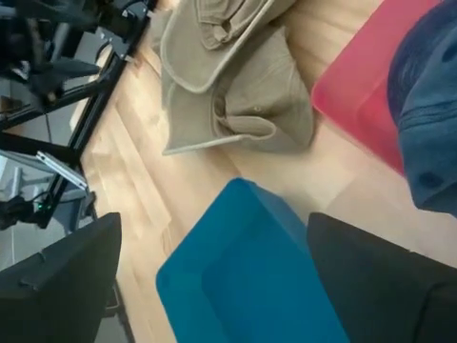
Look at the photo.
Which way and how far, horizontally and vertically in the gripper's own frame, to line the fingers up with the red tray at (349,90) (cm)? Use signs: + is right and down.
[13.9, -2.9]
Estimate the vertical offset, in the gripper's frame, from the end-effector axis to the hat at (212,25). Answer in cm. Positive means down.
-10.0
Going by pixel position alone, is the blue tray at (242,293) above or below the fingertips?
Below
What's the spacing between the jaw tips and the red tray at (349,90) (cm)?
24.3
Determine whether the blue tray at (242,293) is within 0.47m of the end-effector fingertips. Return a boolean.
True
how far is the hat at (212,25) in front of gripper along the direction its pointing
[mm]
385
